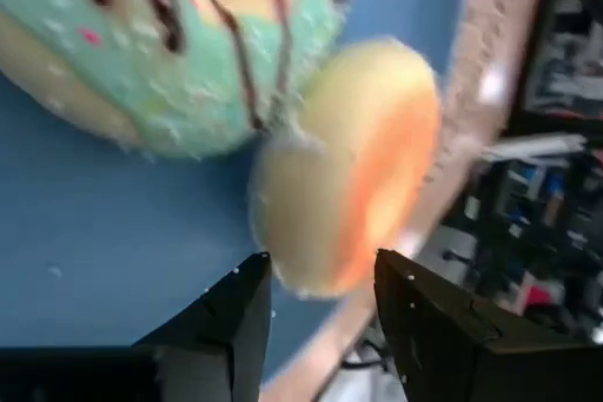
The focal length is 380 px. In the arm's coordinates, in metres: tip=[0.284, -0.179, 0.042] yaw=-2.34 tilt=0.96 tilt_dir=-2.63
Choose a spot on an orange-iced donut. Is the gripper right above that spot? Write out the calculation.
Orange-iced donut: at (346, 167)
Where the gripper would land: (307, 254)
Offset right in the picture ≈ 0.010 m
Offset up in the picture ≈ 0.027 m
Picture right, in the arm's axes = (cos(yaw), sin(yaw)) = (cos(-2.34), sin(-2.34)) = (-0.696, -0.718)
Picture up, in the arm's axes = (-sin(yaw), cos(yaw)) = (0.718, -0.696)
Move = offset right · picture right + offset up · picture up = 0.010 · (-0.696, -0.718) + 0.027 · (0.718, -0.696) = (0.012, -0.026) m
Goal = tip + move = (0.284, -0.179) + (0.012, -0.026) = (0.296, -0.205) m
Distance to move = √(0.012² + (-0.026)²) = 0.029 m
Lined up (within 0.02 m)? 0.029 ≥ 0.02, so no
